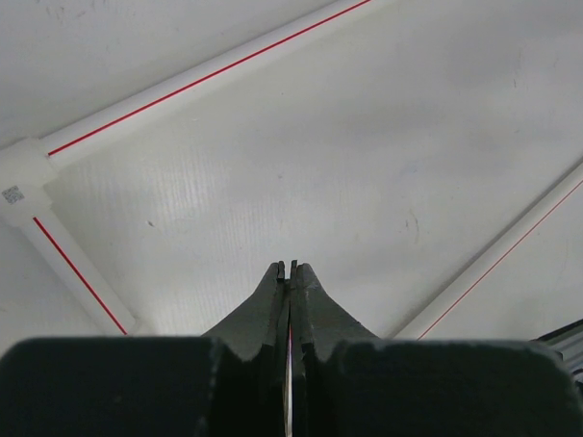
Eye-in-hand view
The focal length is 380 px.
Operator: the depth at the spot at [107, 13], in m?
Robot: roughly 0.308m
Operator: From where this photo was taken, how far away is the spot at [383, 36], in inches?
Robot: roughly 16.8in
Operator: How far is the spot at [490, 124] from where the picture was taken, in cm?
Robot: roughly 51.9cm
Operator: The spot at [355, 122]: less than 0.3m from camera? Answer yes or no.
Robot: no
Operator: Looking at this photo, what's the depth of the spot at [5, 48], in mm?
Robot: roughly 282mm
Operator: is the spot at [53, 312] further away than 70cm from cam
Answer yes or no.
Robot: no
